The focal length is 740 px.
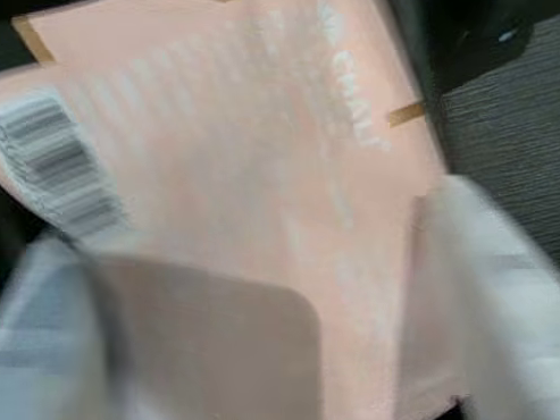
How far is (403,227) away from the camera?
0.146m

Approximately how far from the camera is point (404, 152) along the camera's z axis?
146 mm

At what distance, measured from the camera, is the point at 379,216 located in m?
0.146

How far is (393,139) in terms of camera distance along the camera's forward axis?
0.478 feet

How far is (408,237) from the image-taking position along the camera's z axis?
14.5 cm

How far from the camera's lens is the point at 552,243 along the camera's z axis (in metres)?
0.213

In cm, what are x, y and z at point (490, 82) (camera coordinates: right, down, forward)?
(5.7, -3.5, 21.2)

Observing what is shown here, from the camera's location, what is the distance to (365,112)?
0.144 metres

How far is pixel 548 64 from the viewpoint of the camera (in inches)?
8.32

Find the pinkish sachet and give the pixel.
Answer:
[219,161]

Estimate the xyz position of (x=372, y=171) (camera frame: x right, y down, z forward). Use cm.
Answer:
(1.7, -0.7, 14.6)
